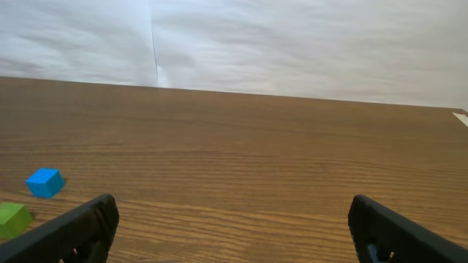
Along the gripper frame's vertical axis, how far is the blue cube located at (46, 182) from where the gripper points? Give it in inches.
down 4.9 in

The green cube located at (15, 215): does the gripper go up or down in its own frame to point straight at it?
down

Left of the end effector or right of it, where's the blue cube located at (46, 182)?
left

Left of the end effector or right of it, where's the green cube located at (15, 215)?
left

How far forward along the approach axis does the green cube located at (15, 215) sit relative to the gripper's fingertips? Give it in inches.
4.2 in

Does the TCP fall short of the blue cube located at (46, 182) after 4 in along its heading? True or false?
true

